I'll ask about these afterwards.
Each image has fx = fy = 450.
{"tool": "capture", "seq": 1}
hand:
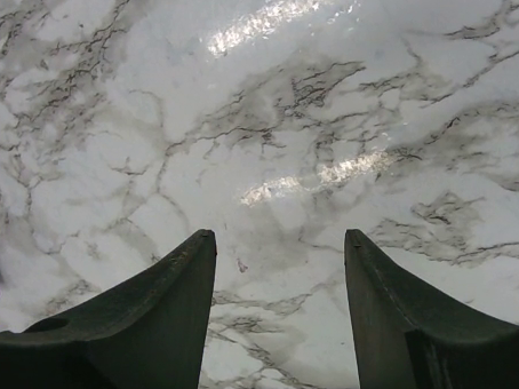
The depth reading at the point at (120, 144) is 29.9 cm.
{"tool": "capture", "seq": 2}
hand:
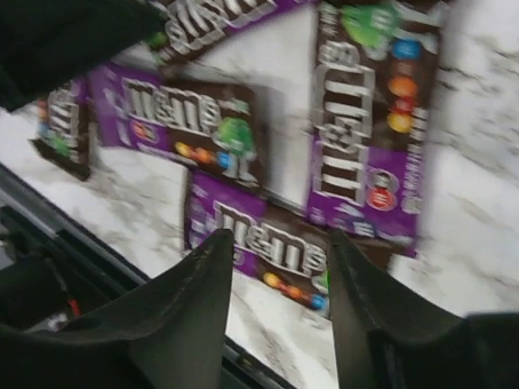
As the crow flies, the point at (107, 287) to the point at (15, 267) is 9.4 cm.
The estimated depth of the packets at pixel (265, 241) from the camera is 25.3 cm.
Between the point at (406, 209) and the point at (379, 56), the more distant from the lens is the point at (406, 209).
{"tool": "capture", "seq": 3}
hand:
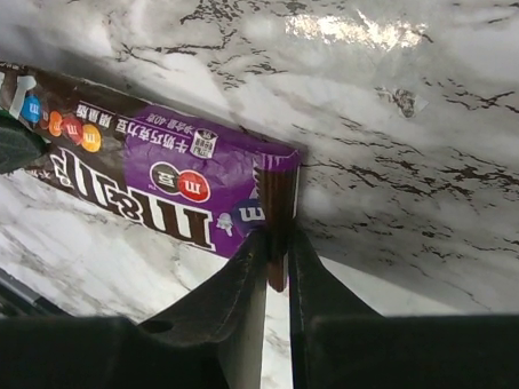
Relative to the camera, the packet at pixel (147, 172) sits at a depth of 14.4 cm.
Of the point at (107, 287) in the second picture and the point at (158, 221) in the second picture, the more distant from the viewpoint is the point at (107, 287) in the second picture.
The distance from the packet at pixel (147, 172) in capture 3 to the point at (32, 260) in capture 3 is 28.5 cm.
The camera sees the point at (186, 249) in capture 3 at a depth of 20.4 cm.
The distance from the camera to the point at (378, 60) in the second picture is 16.9 cm.
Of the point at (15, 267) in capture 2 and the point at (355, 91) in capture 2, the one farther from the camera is the point at (15, 267) in capture 2.
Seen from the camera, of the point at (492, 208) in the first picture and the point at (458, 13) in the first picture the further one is the point at (492, 208) in the first picture.
